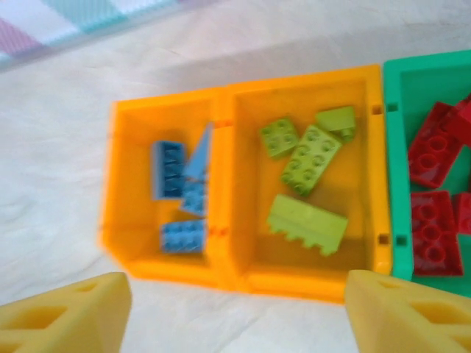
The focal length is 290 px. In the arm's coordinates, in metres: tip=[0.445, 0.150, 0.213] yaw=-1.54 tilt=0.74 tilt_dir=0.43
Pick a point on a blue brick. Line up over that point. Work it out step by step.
Blue brick: pixel (180, 237)
Going straight down, the gripper lands at: (306, 254)
Gap right in the picture ≈ -0.124 m
Gap up in the picture ≈ 0.018 m
Picture right, in the arm's axes = (cos(yaw), sin(yaw)) = (cos(-1.54), sin(-1.54)) = (0.031, -1.000)
Picture up, in the arm's axes = (-sin(yaw), cos(yaw)) = (1.000, 0.031)
Move = gap right * picture right + gap up * picture up = -0.124 * (0.031, -1.000) + 0.018 * (1.000, 0.031) = (0.014, 0.125) m
Goal = tip + move = (0.445, 0.150) + (0.014, 0.125) = (0.459, 0.275) m
Distance to move = sqrt(0.014^2 + 0.125^2) = 0.126 m
Already lined up (within 0.02 m)? 0.126 >= 0.02, so no
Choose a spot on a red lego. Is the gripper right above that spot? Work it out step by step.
Red lego: pixel (437, 257)
Going straight down, the gripper lands at: (306, 254)
Gap right in the picture ≈ 0.101 m
Gap up in the picture ≈ 0.000 m
Picture right, in the arm's axes = (cos(yaw), sin(yaw)) = (cos(-1.54), sin(-1.54)) = (0.031, -1.000)
Picture up, in the arm's axes = (-sin(yaw), cos(yaw)) = (1.000, 0.031)
Move = gap right * picture right + gap up * picture up = 0.101 * (0.031, -1.000) + 0.000 * (1.000, 0.031) = (0.003, -0.101) m
Goal = tip + move = (0.445, 0.150) + (0.003, -0.101) = (0.448, 0.049) m
Distance to move = sqrt(0.003^2 + (-0.101)^2) = 0.101 m
Lined up (within 0.02 m)? 0.101 >= 0.02, so no
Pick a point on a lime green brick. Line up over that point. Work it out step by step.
Lime green brick: pixel (313, 224)
Going straight down, the gripper lands at: (306, 254)
Gap right in the picture ≈ 0.011 m
Gap up in the picture ≈ 0.026 m
Picture right, in the arm's axes = (cos(yaw), sin(yaw)) = (cos(-1.54), sin(-1.54)) = (0.031, -1.000)
Picture up, in the arm's axes = (-sin(yaw), cos(yaw)) = (1.000, 0.031)
Move = gap right * picture right + gap up * picture up = 0.011 * (0.031, -1.000) + 0.026 * (1.000, 0.031) = (0.026, -0.010) m
Goal = tip + move = (0.445, 0.150) + (0.026, -0.010) = (0.471, 0.140) m
Distance to move = sqrt(0.026^2 + (-0.010)^2) = 0.028 m
Already lined up (within 0.02 m)? 0.028 >= 0.02, so no
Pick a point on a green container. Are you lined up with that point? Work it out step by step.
Green container: pixel (419, 81)
Going straight down, the gripper lands at: (306, 254)
Gap right in the picture ≈ 0.095 m
Gap up in the picture ≈ 0.123 m
Picture right, in the arm's axes = (cos(yaw), sin(yaw)) = (cos(-1.54), sin(-1.54)) = (0.031, -1.000)
Picture up, in the arm's axes = (-sin(yaw), cos(yaw)) = (1.000, 0.031)
Move = gap right * picture right + gap up * picture up = 0.095 * (0.031, -1.000) + 0.123 * (1.000, 0.031) = (0.126, -0.091) m
Goal = tip + move = (0.445, 0.150) + (0.126, -0.091) = (0.571, 0.059) m
Distance to move = sqrt(0.126^2 + (-0.091)^2) = 0.155 m
Lined up (within 0.02 m)? 0.155 >= 0.02, so no
